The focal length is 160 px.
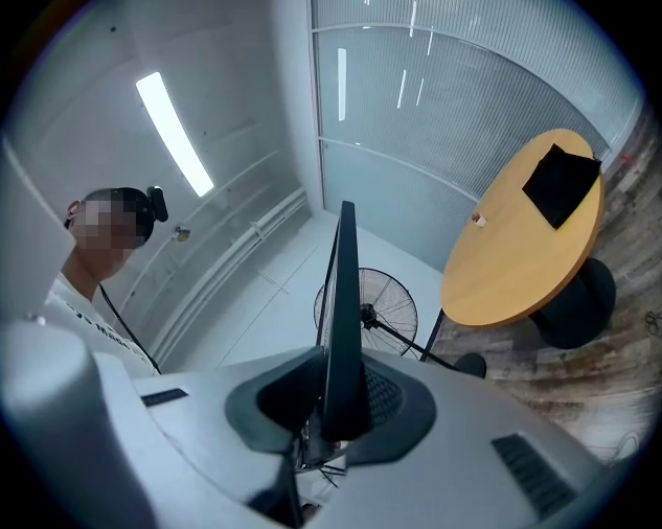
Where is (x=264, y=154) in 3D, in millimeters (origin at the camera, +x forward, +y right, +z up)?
(2097, -1053, 1741)

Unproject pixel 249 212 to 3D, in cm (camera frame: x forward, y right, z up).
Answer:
(244.3, -137.9, 88.0)

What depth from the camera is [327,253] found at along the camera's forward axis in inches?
90.80

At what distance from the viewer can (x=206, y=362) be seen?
162.0cm

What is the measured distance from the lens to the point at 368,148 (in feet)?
4.36

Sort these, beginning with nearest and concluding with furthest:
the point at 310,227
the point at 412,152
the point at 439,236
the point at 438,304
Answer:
the point at 412,152
the point at 439,236
the point at 438,304
the point at 310,227

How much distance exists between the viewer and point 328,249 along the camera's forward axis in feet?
7.66

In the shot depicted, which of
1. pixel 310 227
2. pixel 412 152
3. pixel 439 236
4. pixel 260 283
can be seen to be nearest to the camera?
pixel 412 152

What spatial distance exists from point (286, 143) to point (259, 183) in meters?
0.86

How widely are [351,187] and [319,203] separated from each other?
0.70 meters

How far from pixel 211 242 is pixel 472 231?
120.98 inches

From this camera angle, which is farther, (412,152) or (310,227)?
(310,227)

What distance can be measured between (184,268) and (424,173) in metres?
3.27

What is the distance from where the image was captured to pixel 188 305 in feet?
4.99

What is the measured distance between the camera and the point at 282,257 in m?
2.33

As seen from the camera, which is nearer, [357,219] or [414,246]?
[414,246]

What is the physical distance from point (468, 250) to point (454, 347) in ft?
3.90

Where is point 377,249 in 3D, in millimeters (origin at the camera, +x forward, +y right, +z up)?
(2182, 651, 215)

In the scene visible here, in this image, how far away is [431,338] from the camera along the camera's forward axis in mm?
1646

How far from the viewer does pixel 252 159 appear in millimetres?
1988

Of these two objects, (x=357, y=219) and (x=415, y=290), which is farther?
(x=357, y=219)

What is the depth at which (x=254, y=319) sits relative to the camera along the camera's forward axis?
1.90m

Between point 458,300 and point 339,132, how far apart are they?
5.785 feet
